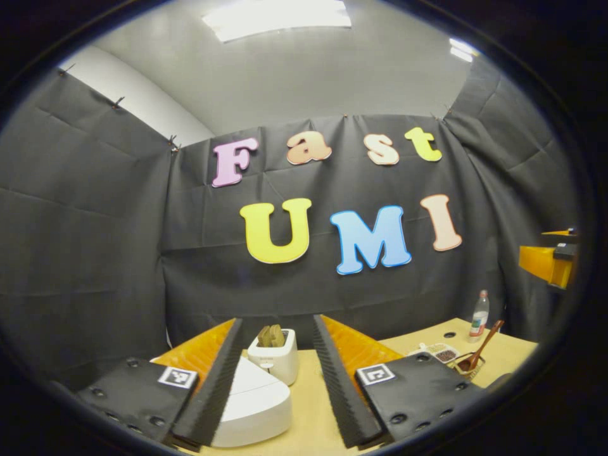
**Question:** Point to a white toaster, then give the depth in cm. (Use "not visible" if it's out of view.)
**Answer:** [276, 357], 46.2 centimetres

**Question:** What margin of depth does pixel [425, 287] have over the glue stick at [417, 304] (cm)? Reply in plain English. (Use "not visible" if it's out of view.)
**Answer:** not visible

